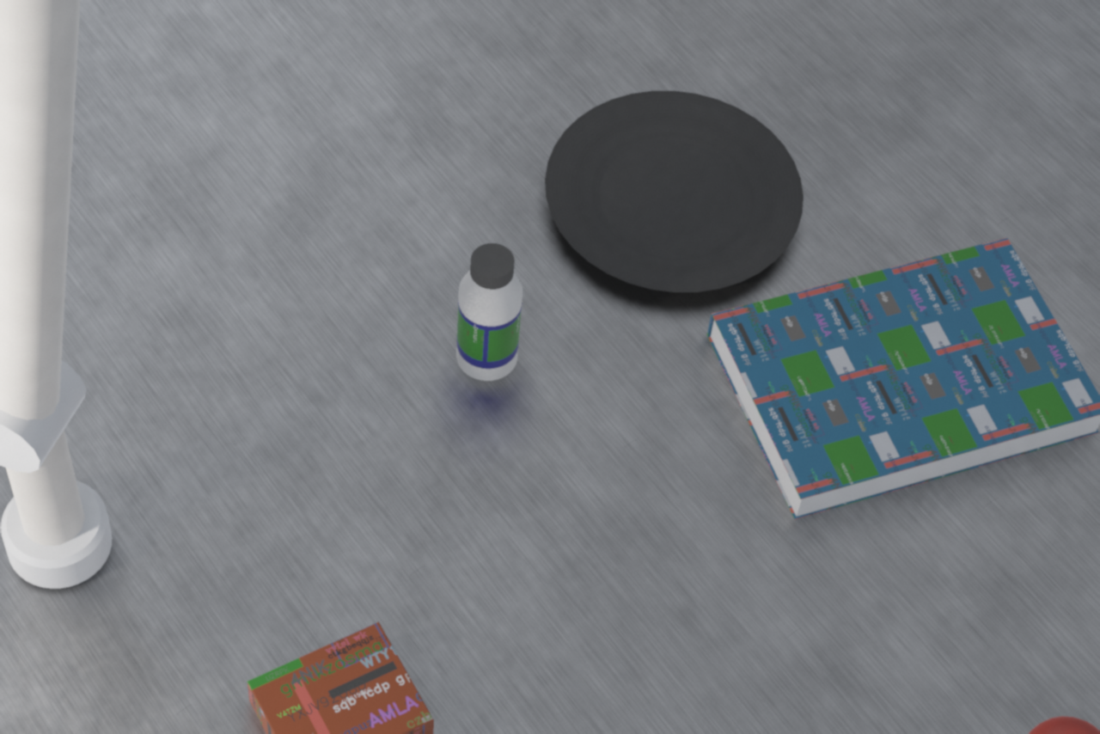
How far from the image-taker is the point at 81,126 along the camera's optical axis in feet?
5.401

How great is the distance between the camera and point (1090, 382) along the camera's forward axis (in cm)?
153.0

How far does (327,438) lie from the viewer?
59.02 inches

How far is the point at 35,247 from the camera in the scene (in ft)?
3.658

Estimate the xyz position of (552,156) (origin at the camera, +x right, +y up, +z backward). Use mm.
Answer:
(2, 161, -1637)

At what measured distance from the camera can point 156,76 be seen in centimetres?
167.9

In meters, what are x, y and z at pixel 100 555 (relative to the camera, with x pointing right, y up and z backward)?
(-0.298, -0.125, -1.416)

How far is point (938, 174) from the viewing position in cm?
167.0

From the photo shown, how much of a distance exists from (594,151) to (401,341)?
0.746 feet

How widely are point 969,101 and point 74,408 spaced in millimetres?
785

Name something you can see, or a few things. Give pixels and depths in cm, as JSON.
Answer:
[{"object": "book", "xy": [903, 376], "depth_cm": 152.4}, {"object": "plate", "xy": [674, 191], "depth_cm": 163.9}]

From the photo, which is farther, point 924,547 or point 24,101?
point 924,547

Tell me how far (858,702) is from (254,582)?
40.8 centimetres

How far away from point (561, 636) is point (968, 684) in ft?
0.893

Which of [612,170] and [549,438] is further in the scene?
[612,170]

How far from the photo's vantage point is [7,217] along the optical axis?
1095 mm

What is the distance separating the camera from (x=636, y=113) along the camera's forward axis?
5.482 ft

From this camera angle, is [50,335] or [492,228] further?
[492,228]
